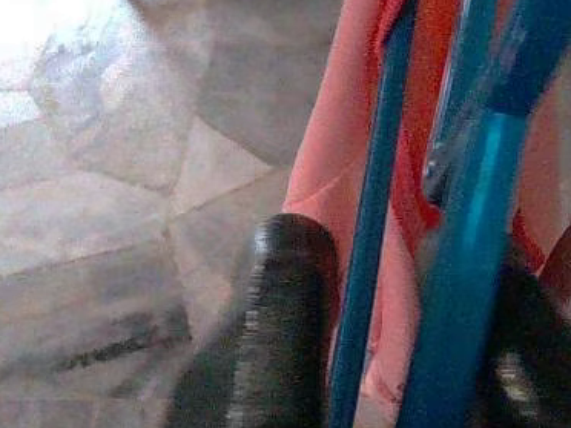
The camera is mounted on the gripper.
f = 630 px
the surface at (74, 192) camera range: 0.934 m
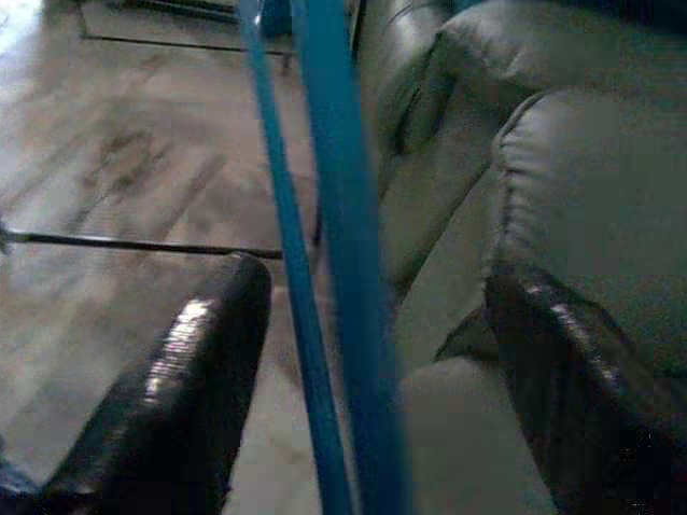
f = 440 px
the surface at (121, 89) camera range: 1.008 m
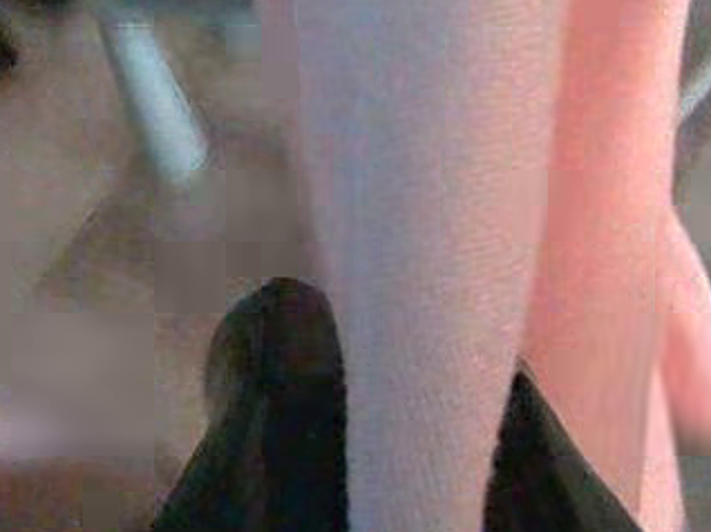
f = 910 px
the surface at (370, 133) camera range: 0.061 m
